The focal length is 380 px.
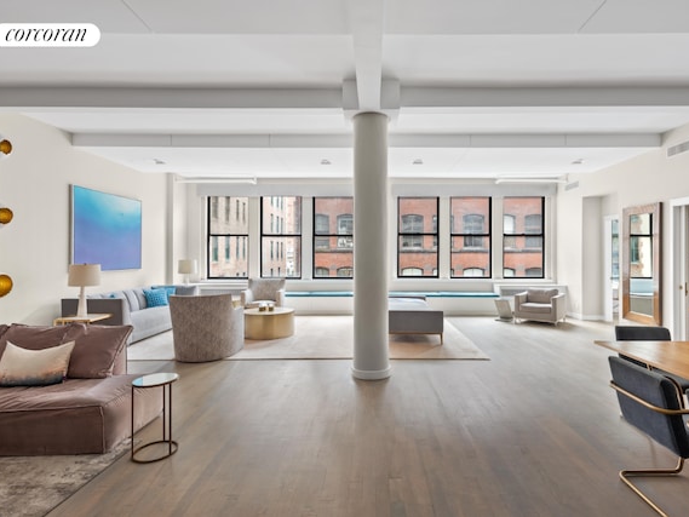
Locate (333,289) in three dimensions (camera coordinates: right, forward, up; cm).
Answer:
(-26, 948, -78)

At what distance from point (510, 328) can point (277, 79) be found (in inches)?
233

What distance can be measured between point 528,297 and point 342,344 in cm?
444

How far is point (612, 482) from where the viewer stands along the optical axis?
7.60 ft

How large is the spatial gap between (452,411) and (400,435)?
691mm

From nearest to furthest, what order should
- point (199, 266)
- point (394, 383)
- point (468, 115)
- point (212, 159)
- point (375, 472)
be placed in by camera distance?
point (375, 472) < point (394, 383) < point (468, 115) < point (212, 159) < point (199, 266)

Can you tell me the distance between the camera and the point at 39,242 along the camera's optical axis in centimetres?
536

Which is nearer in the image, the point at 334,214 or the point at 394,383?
the point at 394,383

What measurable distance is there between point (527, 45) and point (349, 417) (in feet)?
11.8

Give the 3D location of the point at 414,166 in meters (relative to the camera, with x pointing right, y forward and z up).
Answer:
(1.37, 7.46, 1.79)

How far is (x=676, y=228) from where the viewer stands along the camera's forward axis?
5669 mm

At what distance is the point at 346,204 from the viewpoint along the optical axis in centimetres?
978

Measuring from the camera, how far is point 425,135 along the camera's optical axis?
589 cm

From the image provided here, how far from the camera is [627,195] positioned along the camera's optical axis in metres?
6.83

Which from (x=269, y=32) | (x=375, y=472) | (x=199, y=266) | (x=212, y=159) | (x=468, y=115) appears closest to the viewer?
(x=375, y=472)

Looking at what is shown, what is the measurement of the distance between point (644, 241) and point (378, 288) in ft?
17.0

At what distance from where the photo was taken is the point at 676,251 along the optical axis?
5.70 m

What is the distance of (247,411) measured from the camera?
3.49 meters

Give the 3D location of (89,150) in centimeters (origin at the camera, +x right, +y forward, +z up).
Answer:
(-413, 634, 174)

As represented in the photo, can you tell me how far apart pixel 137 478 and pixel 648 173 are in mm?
7942

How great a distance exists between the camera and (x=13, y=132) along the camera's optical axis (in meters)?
5.01

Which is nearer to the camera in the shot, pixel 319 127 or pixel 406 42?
pixel 406 42
